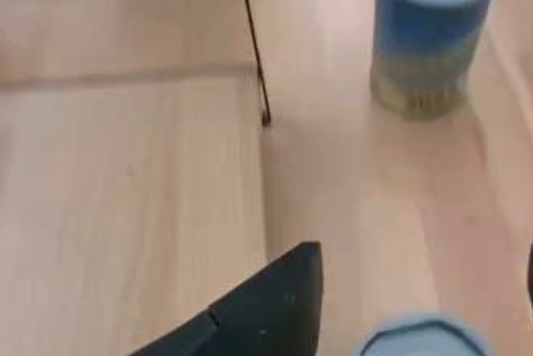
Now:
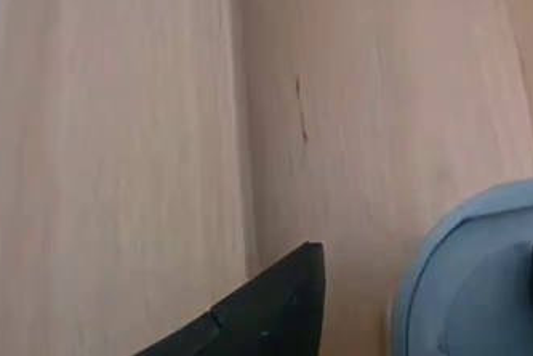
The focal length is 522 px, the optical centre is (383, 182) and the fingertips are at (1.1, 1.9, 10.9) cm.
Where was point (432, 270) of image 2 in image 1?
out of view
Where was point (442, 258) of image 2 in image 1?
out of view
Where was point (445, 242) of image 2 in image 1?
[371, 346]
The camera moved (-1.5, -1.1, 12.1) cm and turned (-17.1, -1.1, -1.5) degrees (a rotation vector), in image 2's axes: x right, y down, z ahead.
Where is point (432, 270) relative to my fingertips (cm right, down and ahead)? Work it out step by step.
Match in image 1: out of view, so can't triangulate
Depth ≈ 10.7 cm
Right of the camera = (x - centre x) × depth / focal length = (432 - 383) × 10.7 / 522 = 1.0 cm
Down from the camera = (y - centre y) × depth / focal length = (270 - 182) × 10.7 / 522 = 1.8 cm
From the fingertips = (right, down, depth) - fingertips = (1.0, 1.8, 10.7) - (1.1, 1.9, 10.9) = (-0.1, -0.1, -0.2) cm
Between the fingers? yes
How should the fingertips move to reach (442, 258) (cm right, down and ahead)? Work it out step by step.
Match in image 1: out of view, so can't triangulate
Depth ≈ 10.8 cm
Right of the camera = (x - centre x) × depth / focal length = (442 - 383) × 10.8 / 522 = 1.2 cm
Down from the camera = (y - centre y) × depth / focal length = (258 - 182) × 10.8 / 522 = 1.6 cm
From the fingertips = (right, down, depth) - fingertips = (1.2, 1.6, 10.8) - (1.1, 1.9, 10.9) = (0.1, -0.3, -0.1) cm
Between the fingers? yes
